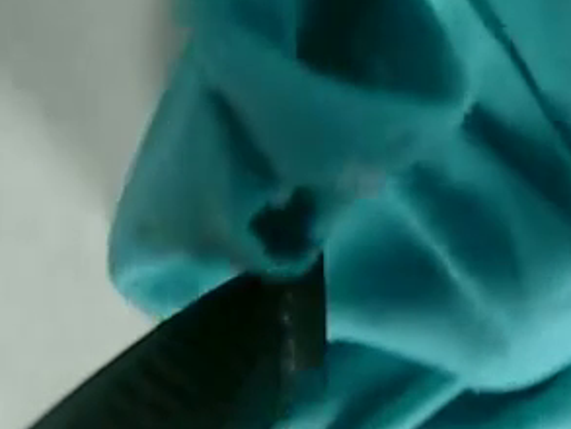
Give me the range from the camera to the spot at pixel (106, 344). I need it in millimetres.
170 millimetres
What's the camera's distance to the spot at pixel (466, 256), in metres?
0.135 metres
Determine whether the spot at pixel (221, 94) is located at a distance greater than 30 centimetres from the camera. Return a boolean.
False
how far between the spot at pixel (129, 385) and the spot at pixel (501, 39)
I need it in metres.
0.068 metres
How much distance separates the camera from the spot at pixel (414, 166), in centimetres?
13.1 centimetres
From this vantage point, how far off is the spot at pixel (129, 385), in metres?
0.104 metres
